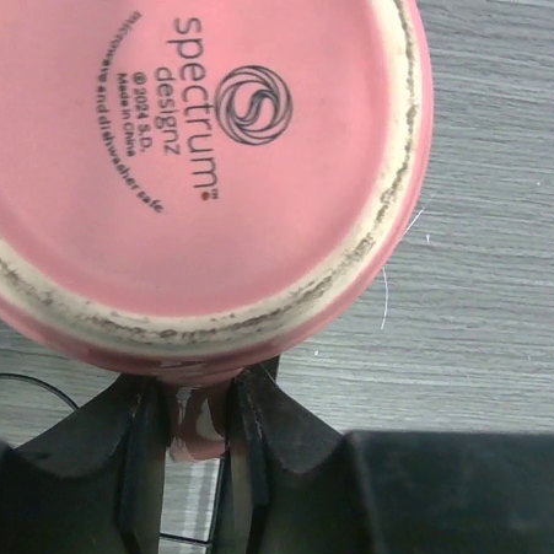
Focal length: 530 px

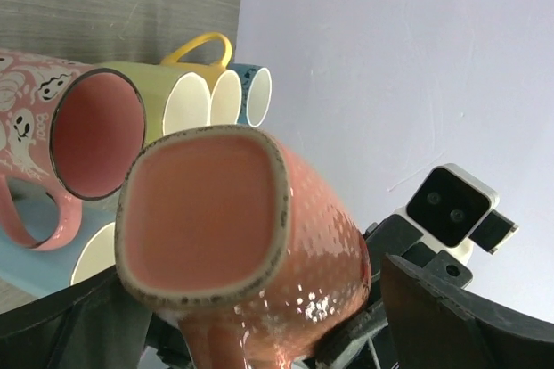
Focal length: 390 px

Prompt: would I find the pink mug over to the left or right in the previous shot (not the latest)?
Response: left

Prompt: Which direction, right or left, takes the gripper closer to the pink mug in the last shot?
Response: left

